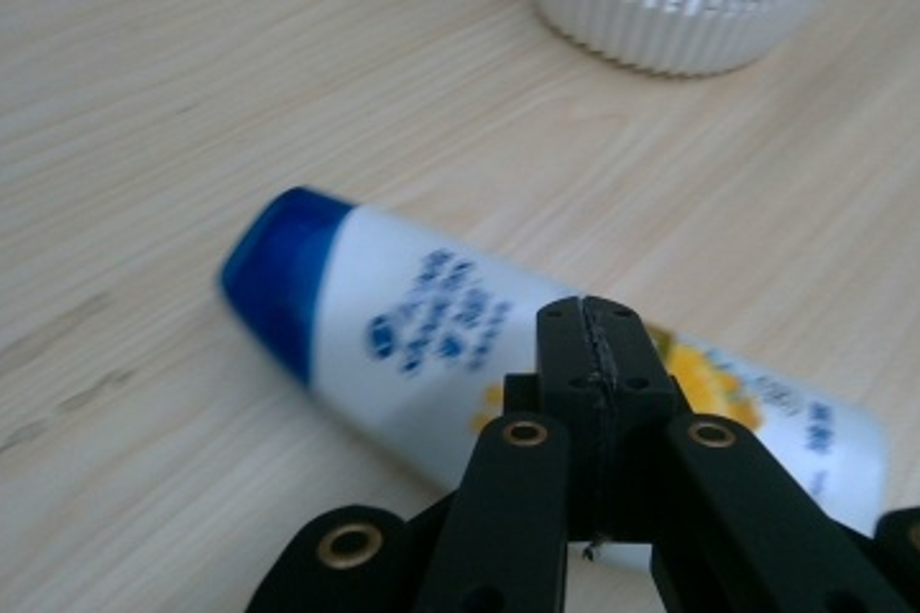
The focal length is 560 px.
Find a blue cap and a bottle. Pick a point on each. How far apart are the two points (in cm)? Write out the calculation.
Blue cap: pixel (272, 274), depth: about 13.6 cm
Bottle: pixel (384, 312), depth: about 13.1 cm
Gap across the image: about 3.1 cm
Depth gap = 13.6 - 13.1 = 0.5 cm
Straight-line distance = sqrt(gap across the image^2 + depth gap^2) = sqrt(3.1^2 + 0.5^2) = 3.1 cm
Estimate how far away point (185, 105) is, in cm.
20.2
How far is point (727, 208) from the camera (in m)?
0.206
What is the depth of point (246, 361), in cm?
15.9
